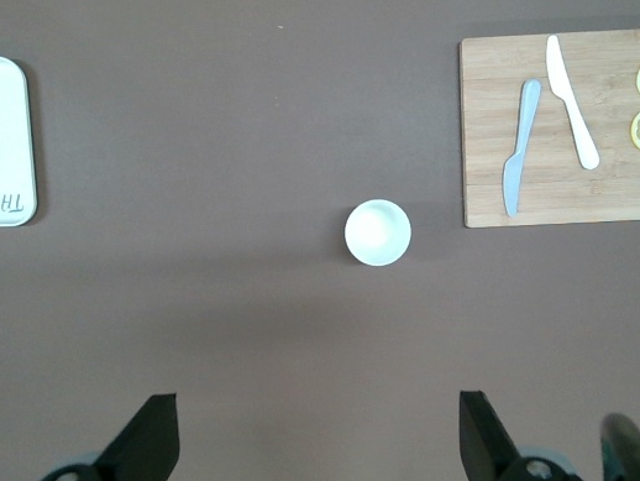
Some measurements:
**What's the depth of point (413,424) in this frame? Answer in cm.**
66.2 centimeters

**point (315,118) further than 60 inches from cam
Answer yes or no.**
no

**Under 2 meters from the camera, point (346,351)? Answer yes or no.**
yes

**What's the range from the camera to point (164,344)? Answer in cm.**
67.5 centimeters

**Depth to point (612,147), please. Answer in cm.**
58.4 centimeters

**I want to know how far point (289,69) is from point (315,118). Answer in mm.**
70 millimeters

